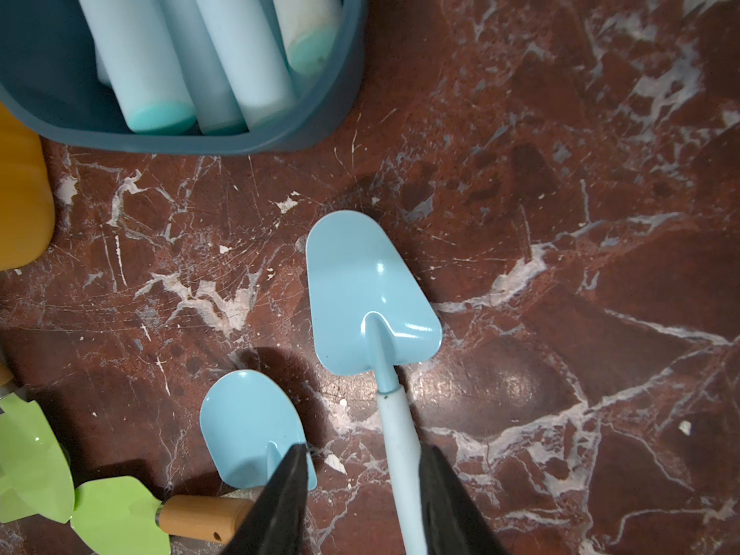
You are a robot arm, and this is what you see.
I want to know how far the spot at (x=315, y=166) is from the spot at (x=1, y=58). [millimetres] Leave out the unit.
135
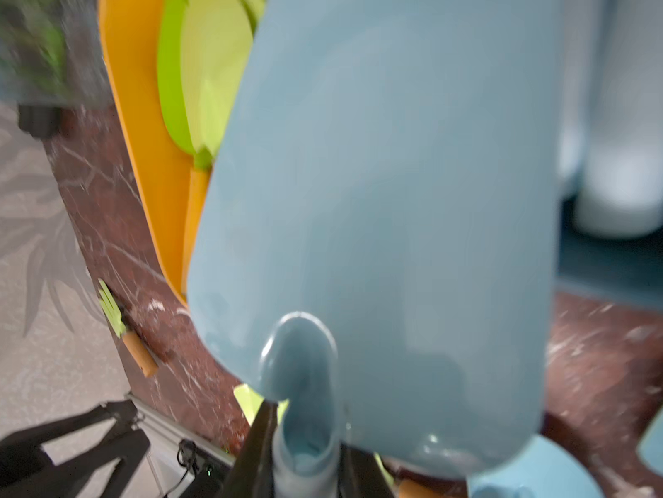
I want to know how far the spot at (x=170, y=473) is from the spot at (x=43, y=59). [millimetres] Leave out the unit.
761
